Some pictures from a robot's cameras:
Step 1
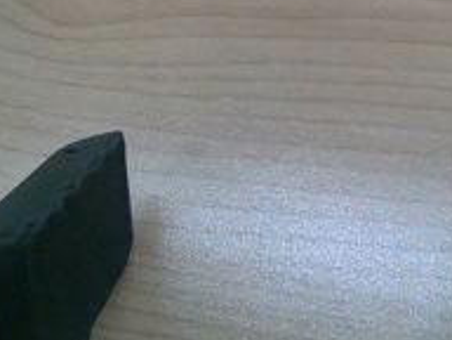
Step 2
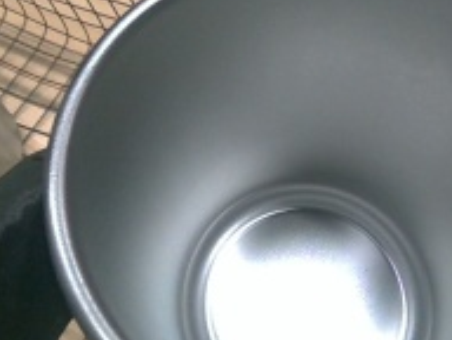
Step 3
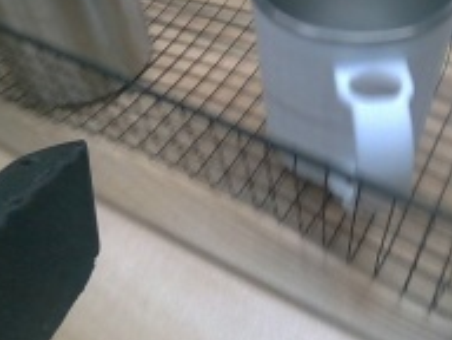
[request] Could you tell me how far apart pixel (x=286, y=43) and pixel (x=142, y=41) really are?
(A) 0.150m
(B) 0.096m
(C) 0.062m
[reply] A
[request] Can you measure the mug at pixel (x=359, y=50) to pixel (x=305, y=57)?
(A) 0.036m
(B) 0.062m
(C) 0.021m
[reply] C
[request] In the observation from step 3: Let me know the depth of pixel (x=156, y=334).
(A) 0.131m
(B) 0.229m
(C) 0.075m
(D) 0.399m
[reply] B
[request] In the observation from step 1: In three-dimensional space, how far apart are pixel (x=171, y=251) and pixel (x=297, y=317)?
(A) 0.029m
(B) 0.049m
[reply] A
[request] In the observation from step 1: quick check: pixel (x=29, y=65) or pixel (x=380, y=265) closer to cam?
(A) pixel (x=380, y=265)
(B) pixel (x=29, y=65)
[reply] A
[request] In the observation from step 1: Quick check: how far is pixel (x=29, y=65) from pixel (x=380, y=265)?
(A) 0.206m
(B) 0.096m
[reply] B
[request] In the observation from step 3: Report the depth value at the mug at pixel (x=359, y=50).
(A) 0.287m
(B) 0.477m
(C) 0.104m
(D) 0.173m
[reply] D
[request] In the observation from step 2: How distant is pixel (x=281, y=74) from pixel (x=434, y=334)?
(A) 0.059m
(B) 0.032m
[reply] A
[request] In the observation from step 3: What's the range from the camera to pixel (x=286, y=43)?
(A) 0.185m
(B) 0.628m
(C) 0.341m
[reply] A
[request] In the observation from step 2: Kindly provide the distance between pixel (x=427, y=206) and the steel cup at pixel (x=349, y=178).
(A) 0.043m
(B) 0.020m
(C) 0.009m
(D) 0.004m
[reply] B
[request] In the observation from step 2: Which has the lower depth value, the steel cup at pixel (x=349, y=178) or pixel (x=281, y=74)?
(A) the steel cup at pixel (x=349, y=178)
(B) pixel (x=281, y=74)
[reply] B
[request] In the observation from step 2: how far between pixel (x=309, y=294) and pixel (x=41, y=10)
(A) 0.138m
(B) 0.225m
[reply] B
